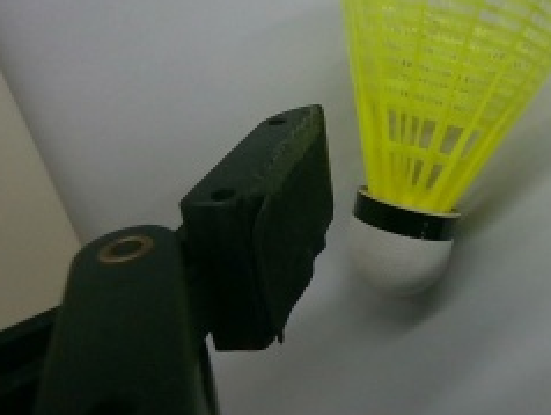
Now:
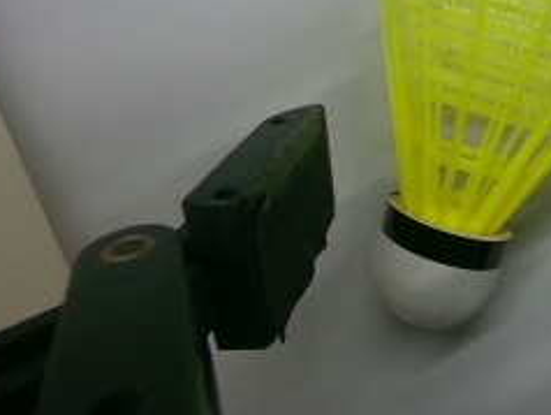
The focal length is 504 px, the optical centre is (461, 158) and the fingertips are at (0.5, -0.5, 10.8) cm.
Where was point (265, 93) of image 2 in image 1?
[251, 113]
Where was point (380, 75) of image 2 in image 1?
[347, 93]
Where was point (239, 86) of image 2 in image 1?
[229, 108]
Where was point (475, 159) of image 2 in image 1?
[426, 150]
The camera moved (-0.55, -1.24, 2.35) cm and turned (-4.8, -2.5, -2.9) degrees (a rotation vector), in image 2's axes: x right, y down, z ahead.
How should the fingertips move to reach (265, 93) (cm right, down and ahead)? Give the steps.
Same point in image 1: (251, 113)
Lens distortion: small
Corrected for the turn = (251, 113) rotated by (4.8, 2.5, 2.9) degrees = (278, 61)
Parallax in y = 61 - 93 = -32 px
Pixels from centre = 61 - 158 = -97 px
Depth = (focal length * move down - pixels from centre * move ahead) / parallax = (504 * (-1.24) - (-97) * 2.35) / (-32) = (-624.96 - (-227.95)) / (-32) = -397.01 / (-32) = 12.4 cm
Right of the camera = (x - centre x) * depth / focal length = (265 - 461) * 12.4 / 504 = -4.8 cm
Down from the camera = (y - centre y) * depth / focal length = (93 - 158) * 12.4 / 504 = -1.6 cm
Offset = (right, down, depth) - fingertips = (-4.8, -1.6, 12.4) - (0.5, -0.5, 10.8) = (-5.3, -1.1, 1.6) cm
If I closed now, would that point be between the fingertips? no
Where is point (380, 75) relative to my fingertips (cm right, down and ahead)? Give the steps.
Same point in image 1: (347, 93)
Lens distortion: small
Corrected for the turn = (347, 93) rotated by (4.8, 2.5, 2.9) degrees = (373, 45)
Parallax in y = 45 - 75 = -30 px
Pixels from centre = 45 - 158 = -113 px
Depth = (focal length * move down - pixels from centre * move ahead) / parallax = (504 * (-1.24) - (-113) * 2.35) / (-30) = (-624.96 - (-265.55)) / (-30) = -359.41 / (-30) = 12.0 cm
Right of the camera = (x - centre x) * depth / focal length = (380 - 461) * 12.0 / 504 = -1.9 cm
Down from the camera = (y - centre y) * depth / focal length = (75 - 158) * 12.0 / 504 = -2.0 cm
Offset = (right, down, depth) - fingertips = (-1.9, -2.0, 12.0) - (0.5, -0.5, 10.8) = (-2.4, -1.5, 1.2) cm
If I closed now, would that point be between the fingertips? no
